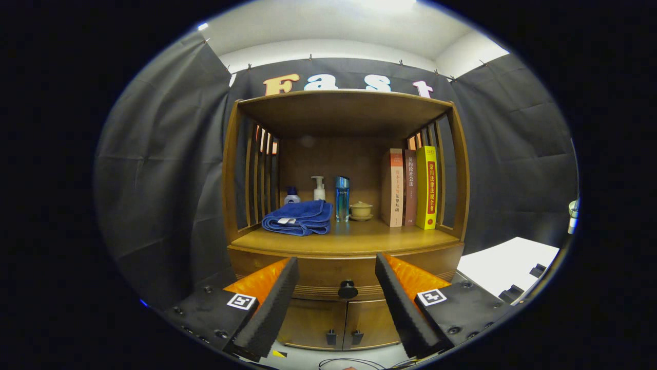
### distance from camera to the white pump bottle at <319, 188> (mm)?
651

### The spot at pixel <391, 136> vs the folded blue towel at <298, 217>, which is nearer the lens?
folded blue towel at <298, 217>

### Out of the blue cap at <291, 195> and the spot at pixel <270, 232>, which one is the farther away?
blue cap at <291, 195>

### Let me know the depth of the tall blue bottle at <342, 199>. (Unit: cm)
62.7

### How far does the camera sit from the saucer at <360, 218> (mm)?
598

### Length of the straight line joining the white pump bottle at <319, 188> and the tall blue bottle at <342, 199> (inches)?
4.0

